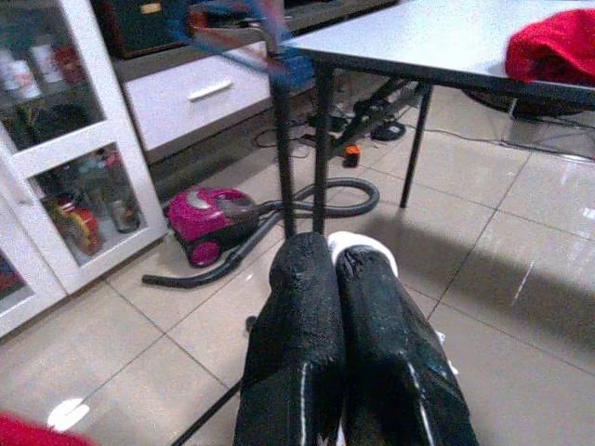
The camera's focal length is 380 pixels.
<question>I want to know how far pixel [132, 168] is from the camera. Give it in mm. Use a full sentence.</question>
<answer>The distance from the camera to pixel [132, 168] comes out to 1068 millimetres.</answer>
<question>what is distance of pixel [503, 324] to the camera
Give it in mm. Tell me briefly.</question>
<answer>The range from the camera to pixel [503, 324] is 1002 millimetres.</answer>
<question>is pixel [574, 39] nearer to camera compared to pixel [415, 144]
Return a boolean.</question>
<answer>True</answer>
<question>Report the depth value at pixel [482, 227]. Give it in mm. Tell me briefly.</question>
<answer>The camera depth at pixel [482, 227] is 1300 millimetres.</answer>
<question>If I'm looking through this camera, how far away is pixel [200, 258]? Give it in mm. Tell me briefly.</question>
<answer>Pixel [200, 258] sits 1159 millimetres from the camera.</answer>
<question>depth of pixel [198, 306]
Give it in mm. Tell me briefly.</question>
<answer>From the lens, pixel [198, 306] is about 1071 millimetres away.</answer>
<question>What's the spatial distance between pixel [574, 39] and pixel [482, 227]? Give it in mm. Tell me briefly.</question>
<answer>The distance of pixel [574, 39] from pixel [482, 227] is about 950 millimetres.</answer>
